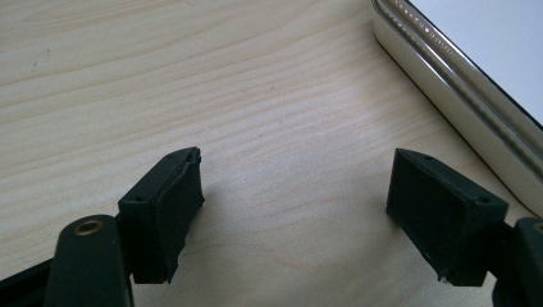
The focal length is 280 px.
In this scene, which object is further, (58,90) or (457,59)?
(58,90)

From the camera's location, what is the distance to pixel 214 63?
139 millimetres

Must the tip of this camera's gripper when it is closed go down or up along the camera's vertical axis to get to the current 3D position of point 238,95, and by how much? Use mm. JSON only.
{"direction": "up", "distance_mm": 33}

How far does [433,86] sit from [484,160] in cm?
3.6

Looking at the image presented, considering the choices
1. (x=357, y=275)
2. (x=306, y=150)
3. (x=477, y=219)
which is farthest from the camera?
(x=306, y=150)

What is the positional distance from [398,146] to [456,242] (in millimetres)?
58

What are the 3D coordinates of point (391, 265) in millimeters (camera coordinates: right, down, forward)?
(41, 38, 93)

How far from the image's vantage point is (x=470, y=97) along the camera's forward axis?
0.105m

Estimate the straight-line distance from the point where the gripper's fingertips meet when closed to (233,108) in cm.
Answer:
4.0

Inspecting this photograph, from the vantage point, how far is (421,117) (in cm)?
12.2

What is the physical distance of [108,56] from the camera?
5.58 inches

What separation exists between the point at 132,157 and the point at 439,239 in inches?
4.30

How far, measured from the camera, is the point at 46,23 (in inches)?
6.10

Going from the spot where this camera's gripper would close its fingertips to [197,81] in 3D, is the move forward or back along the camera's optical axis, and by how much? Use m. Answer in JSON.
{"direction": "forward", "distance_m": 0.020}

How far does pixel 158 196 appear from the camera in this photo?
0.063m

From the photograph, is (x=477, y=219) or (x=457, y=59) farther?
(x=457, y=59)

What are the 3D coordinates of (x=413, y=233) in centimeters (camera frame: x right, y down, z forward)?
(4.1, 2.3, 7.9)

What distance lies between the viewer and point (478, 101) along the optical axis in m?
0.101

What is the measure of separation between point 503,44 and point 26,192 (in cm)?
22.5

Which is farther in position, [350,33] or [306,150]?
[350,33]

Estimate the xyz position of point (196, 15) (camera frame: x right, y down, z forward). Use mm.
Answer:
(-42, -78, 158)

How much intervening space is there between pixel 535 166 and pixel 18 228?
0.586ft

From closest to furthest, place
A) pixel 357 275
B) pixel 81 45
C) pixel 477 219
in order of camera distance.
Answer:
pixel 477 219, pixel 357 275, pixel 81 45

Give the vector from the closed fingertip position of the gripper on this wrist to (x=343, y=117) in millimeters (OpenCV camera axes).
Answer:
(22, -22, 10)

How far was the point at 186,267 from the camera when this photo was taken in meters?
0.093

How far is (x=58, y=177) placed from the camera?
0.354ft

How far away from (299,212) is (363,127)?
4.8cm
